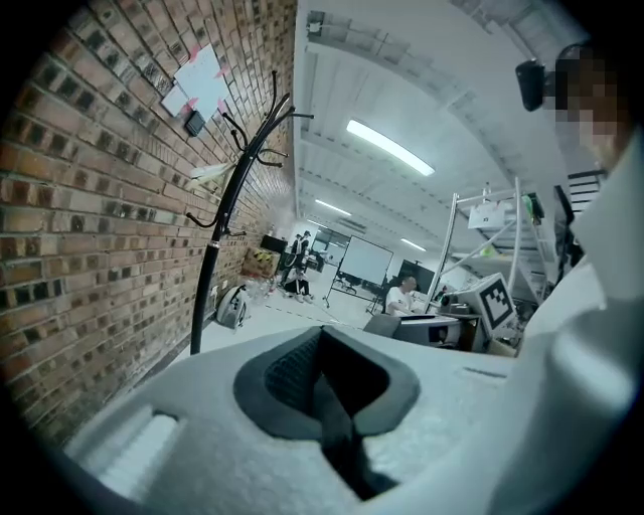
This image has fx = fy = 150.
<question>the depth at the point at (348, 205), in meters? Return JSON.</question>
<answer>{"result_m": 3.995}</answer>
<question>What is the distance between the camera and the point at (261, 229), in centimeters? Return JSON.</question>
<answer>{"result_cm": 220.9}</answer>
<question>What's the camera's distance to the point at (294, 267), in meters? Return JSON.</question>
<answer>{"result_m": 3.472}</answer>
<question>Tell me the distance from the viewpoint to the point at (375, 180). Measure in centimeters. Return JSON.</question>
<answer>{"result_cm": 288.7}</answer>
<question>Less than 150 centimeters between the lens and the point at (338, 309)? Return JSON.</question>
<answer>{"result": false}</answer>
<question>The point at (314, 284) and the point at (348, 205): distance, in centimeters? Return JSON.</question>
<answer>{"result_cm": 229.9}</answer>
